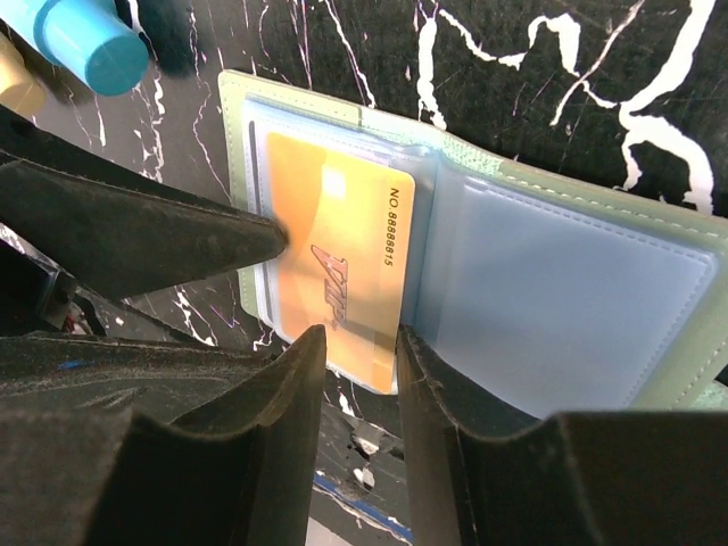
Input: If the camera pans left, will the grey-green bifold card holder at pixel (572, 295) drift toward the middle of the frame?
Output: no
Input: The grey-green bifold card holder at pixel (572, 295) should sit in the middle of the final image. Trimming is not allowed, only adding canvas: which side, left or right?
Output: right
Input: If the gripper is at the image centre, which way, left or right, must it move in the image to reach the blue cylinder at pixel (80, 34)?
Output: left
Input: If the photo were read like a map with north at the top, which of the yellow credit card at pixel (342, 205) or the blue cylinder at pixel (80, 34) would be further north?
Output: the blue cylinder
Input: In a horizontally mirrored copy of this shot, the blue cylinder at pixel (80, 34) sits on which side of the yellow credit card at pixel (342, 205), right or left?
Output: right
